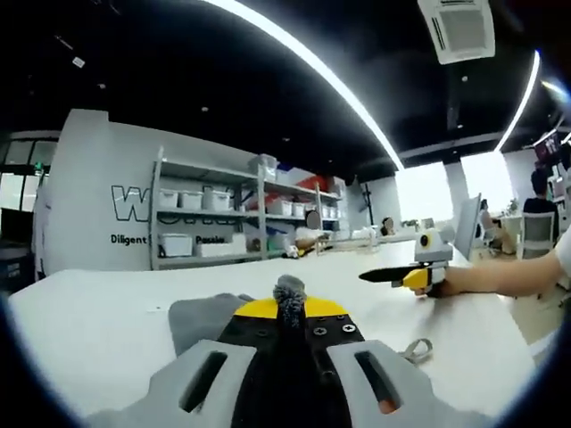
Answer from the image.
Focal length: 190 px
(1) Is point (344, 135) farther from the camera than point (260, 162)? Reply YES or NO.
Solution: YES
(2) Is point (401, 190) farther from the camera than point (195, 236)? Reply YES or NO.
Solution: YES
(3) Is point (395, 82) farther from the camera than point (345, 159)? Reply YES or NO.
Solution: NO
